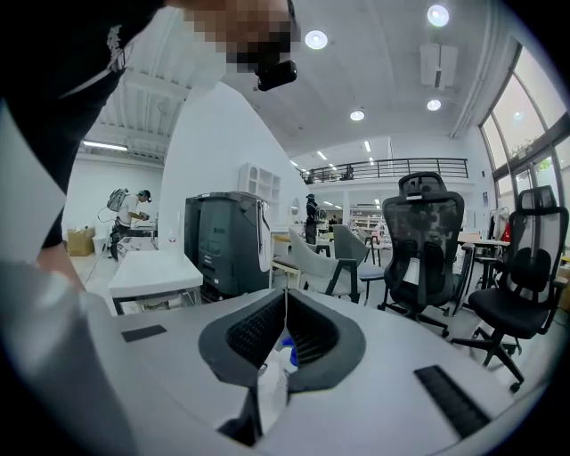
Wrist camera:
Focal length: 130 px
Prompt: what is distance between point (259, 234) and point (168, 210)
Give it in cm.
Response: Straight line: 92.2cm.

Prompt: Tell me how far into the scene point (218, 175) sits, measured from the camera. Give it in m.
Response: Roughly 2.142m.

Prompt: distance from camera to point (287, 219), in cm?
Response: Its depth is about 374.9cm.

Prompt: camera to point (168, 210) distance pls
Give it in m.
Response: 1.041m from the camera.

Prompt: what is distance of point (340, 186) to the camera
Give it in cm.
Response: 556.1cm or so.

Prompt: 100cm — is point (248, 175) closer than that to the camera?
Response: no

